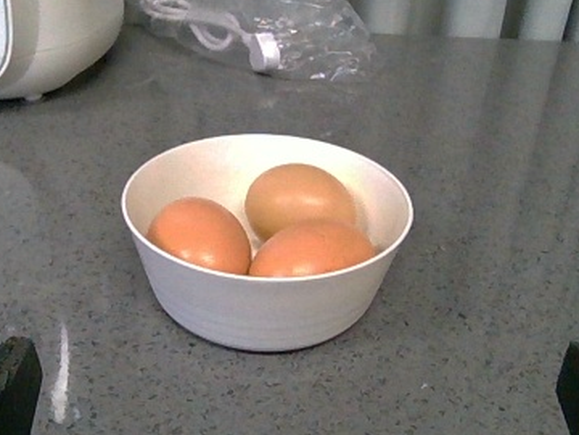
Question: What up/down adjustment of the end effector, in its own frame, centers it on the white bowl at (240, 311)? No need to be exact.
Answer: 0.08m down

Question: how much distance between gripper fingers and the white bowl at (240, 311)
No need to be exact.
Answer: 0.13m

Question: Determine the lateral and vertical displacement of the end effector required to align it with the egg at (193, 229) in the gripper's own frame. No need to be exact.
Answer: 0.03m left, then 0.06m down

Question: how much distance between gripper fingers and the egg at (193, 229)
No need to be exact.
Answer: 0.16m

